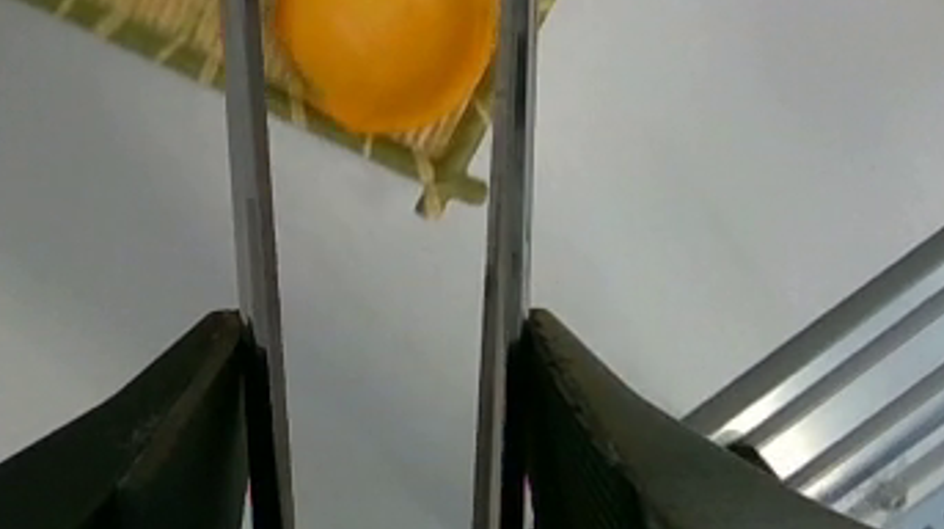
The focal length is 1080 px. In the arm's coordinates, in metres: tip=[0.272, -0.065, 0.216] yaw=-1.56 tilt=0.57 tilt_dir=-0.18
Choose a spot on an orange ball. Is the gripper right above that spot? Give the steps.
Orange ball: at (386, 23)
Going straight down, the gripper lands at: (314, 85)
Offset right in the image: about 0.021 m
Offset up in the image: about 0.017 m
Image right, in the arm's axes = (cos(yaw), sin(yaw)) = (cos(-1.56), sin(-1.56)) = (0.011, -1.000)
Image up, in the arm's axes = (-sin(yaw), cos(yaw)) = (1.000, 0.011)
Move = offset right * image right + offset up * image up = 0.021 * (0.011, -1.000) + 0.017 * (1.000, 0.011) = (0.017, -0.021) m
New position = tip + move = (0.272, -0.065) + (0.017, -0.021) = (0.289, -0.086) m
Length of the move = sqrt(0.017^2 + (-0.021)^2) = 0.027 m
Lined up (within 0.02 m)? 0.027 >= 0.02, so no
